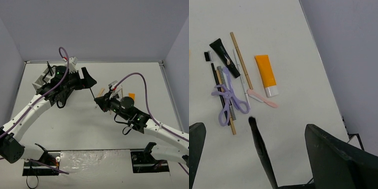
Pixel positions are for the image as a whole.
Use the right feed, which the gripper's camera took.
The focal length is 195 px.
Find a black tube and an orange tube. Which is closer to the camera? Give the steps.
Black tube: at (224, 56), depth: about 44.6 cm
Orange tube: at (266, 74), depth: about 51.3 cm
Compare the depths: 44.6 < 51.3
Closer to the camera: black tube
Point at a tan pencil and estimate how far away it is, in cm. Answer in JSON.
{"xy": [240, 59], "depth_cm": 48.6}
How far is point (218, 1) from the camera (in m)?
0.48
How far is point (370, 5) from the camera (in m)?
0.59
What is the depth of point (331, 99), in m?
0.70
